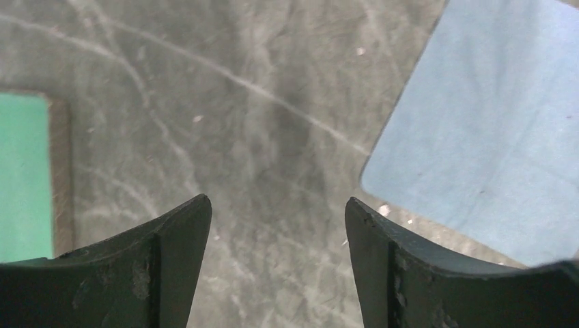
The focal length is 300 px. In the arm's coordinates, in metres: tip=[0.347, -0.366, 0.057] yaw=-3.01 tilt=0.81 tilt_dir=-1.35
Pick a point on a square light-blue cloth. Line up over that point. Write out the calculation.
Square light-blue cloth: pixel (473, 162)
Going straight down, the gripper lands at: (285, 188)
Gap right in the image ≈ 0.113 m
Gap up in the image ≈ 0.017 m
Image right, in the arm's axes = (cos(yaw), sin(yaw)) = (cos(-3.01), sin(-3.01)) = (-0.991, -0.131)
Image up, in the arm's axes = (-sin(yaw), cos(yaw)) = (0.131, -0.991)
Move = gap right × image right + gap up × image up = 0.113 × (-0.991, -0.131) + 0.017 × (0.131, -0.991) = (-0.110, -0.032) m
New position = tip + move = (0.347, -0.366) + (-0.110, -0.032) = (0.237, -0.398) m
Distance to move = √((-0.110)² + (-0.032)²) = 0.115 m
Already lined up (within 0.02 m)? 0.115 ≥ 0.02, so no
